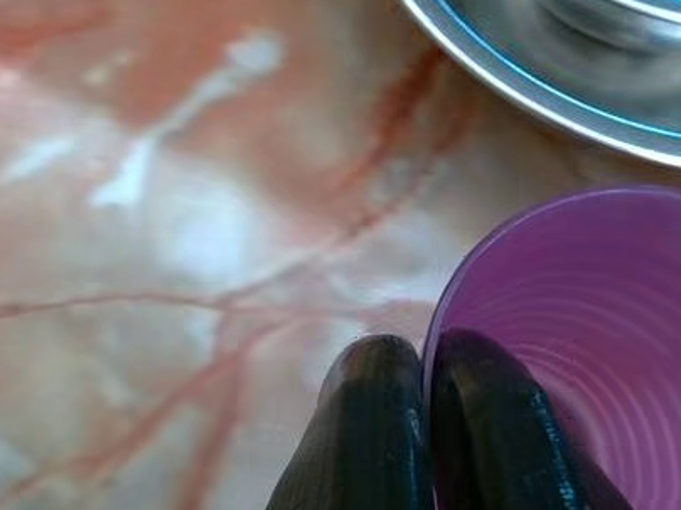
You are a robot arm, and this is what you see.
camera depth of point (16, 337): 176 millimeters
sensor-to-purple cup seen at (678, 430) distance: 134 millimeters
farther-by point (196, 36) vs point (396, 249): 29 millimeters
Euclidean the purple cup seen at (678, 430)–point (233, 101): 144 millimeters
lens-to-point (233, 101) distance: 200 millimeters
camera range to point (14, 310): 179 millimeters
